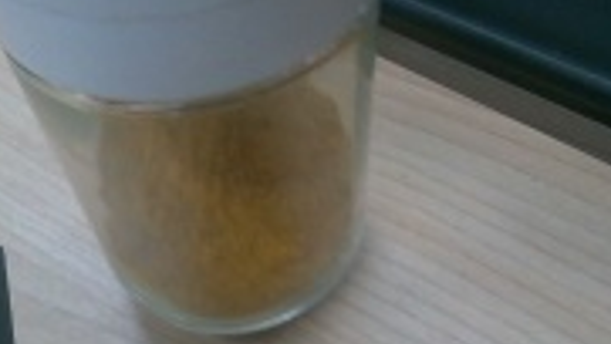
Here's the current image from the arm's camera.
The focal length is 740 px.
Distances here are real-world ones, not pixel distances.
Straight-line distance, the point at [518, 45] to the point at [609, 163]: 3 cm.
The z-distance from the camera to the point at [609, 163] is 15 cm.
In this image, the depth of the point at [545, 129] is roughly 15 cm.
